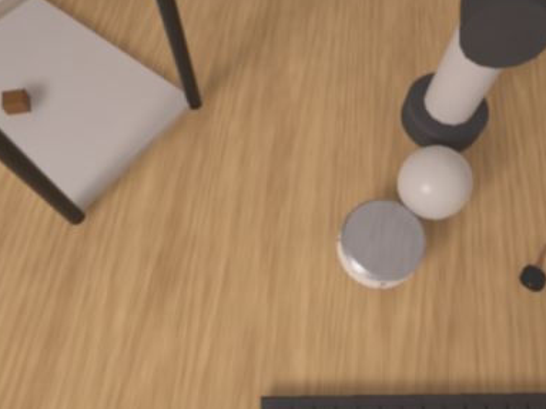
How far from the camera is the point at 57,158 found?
0.499 meters

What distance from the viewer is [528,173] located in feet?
1.623

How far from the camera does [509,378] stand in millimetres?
406

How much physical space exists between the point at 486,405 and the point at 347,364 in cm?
12.8

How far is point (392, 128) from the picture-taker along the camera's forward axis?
521 mm

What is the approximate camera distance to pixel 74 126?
51.5 centimetres

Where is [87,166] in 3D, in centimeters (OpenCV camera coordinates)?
(-18.7, -3.9, 49.5)

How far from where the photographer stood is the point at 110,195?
491 millimetres

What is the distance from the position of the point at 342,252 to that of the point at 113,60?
34.6 cm

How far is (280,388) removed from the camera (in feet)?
1.344

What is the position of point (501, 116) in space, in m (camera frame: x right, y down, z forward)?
(0.276, -0.107, 0.527)

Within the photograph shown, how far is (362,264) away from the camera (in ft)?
1.374

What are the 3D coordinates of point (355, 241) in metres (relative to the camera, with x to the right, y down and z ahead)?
(0.080, 0.035, 0.428)

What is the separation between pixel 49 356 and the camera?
42.7 cm
